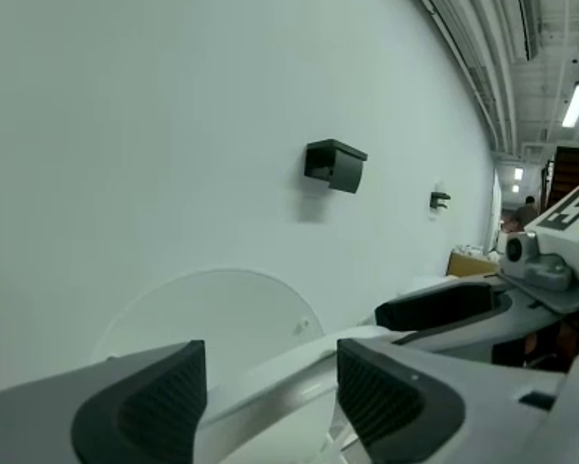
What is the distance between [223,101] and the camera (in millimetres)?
480

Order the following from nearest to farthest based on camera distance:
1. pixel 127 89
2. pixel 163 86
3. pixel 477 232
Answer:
pixel 127 89 < pixel 163 86 < pixel 477 232

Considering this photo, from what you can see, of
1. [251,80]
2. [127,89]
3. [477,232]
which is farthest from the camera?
[477,232]

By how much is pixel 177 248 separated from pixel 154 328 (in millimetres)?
305

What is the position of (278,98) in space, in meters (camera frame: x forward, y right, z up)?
(0.566, -0.027, 0.371)

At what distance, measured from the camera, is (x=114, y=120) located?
1.141ft

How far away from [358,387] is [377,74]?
110.3 centimetres

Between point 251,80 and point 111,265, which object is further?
point 251,80

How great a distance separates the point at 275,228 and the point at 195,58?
481 mm

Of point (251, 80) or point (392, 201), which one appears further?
point (392, 201)

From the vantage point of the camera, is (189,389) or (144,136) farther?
(144,136)

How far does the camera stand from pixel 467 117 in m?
1.812

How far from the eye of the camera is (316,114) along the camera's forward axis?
0.654 metres

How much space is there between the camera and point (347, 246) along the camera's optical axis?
846mm

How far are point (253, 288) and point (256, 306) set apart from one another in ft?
0.083

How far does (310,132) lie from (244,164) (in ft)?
0.817

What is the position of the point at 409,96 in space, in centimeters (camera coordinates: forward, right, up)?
(100.3, 63.7, 70.9)

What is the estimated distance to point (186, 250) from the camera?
489 mm

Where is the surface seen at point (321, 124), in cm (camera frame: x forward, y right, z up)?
(67.0, 10.3, 34.0)

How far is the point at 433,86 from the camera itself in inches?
47.28

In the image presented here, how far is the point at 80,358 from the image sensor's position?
353 millimetres

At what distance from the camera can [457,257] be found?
5.972 feet

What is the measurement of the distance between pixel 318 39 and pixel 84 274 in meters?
0.935
